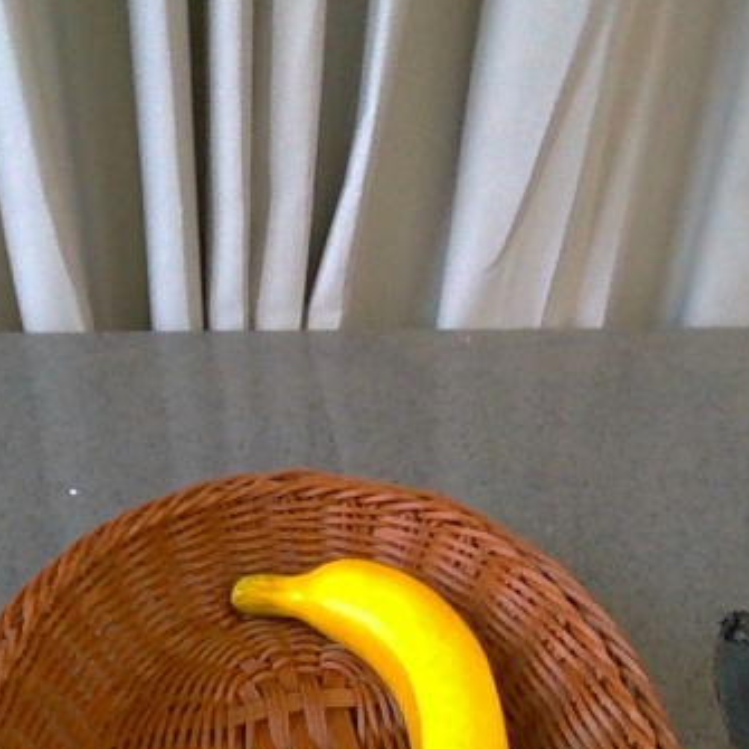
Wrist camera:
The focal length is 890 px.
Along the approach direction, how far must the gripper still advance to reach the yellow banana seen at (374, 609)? 189 millimetres from the fingertips.
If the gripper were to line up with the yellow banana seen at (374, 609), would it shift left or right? Right, I think.
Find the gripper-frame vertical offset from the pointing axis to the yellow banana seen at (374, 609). You'd move 161 millimetres down.
